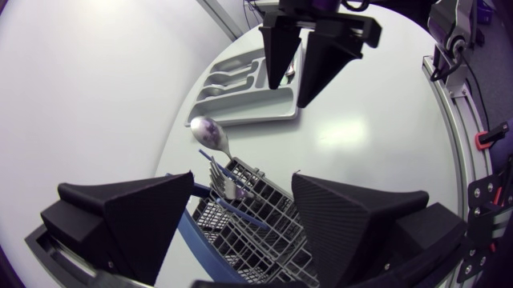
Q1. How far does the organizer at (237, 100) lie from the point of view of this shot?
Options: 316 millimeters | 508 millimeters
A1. 508 millimeters

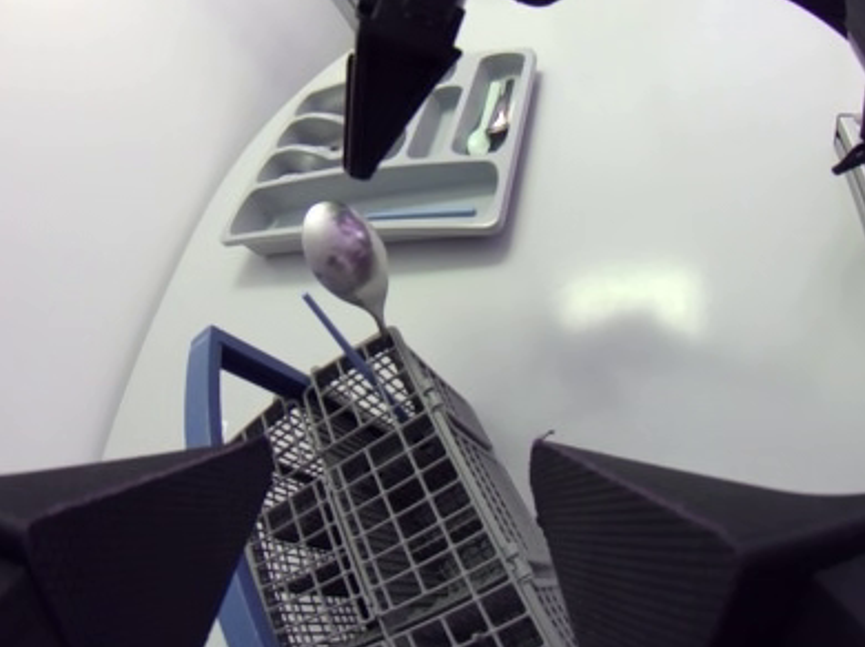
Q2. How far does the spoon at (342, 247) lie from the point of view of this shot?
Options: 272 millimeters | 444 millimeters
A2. 272 millimeters

